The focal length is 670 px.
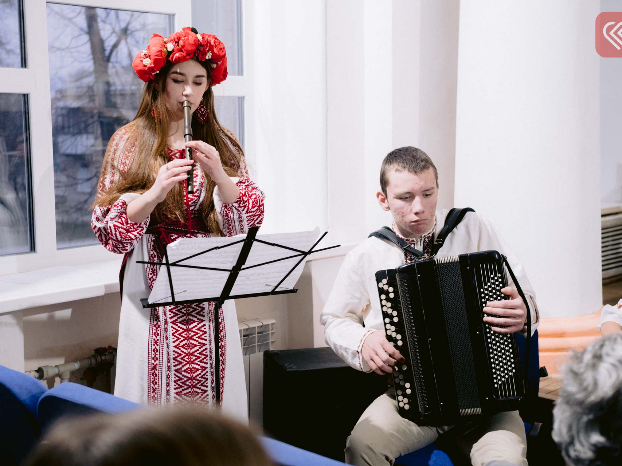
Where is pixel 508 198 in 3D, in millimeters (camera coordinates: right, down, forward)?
(898, -158, 3077)

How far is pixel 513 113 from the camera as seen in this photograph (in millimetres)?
3050

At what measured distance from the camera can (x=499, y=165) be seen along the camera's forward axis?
3.09 metres

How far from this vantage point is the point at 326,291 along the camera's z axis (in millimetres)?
3228

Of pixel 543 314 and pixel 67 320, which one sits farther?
pixel 543 314

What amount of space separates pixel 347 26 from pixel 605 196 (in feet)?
11.2

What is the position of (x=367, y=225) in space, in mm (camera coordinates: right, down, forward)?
(286, -40, 3426)

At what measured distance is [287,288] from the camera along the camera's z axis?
6.56 ft

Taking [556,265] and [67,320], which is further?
[556,265]

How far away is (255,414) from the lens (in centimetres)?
300

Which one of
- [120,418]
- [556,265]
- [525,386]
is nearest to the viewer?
[120,418]

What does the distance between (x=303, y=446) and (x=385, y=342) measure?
0.89m

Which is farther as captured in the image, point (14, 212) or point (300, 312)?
point (300, 312)

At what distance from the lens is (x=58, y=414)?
151cm

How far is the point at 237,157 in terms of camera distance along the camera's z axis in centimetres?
235

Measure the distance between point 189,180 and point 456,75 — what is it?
2.23m

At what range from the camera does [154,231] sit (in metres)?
2.12

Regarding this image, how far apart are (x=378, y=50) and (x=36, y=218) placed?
1802 millimetres

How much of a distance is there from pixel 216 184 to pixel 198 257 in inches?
18.3

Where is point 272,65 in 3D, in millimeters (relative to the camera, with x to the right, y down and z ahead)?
(-194, -836, 3357)

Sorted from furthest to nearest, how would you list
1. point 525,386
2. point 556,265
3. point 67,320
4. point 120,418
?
point 556,265, point 67,320, point 525,386, point 120,418

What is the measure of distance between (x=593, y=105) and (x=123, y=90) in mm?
2113

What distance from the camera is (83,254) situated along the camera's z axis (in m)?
2.88
